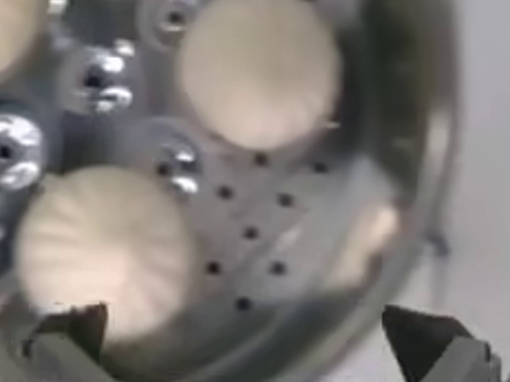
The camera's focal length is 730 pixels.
[request] width check, the baozi vs 4.5 in: is it wider
A. Yes
B. No
[reply] B
[request] Tell me how far into the scene the baozi sits, measured from the camera.
A. 3 in
B. 25 in
C. 13 in
D. 6 in
[reply] C
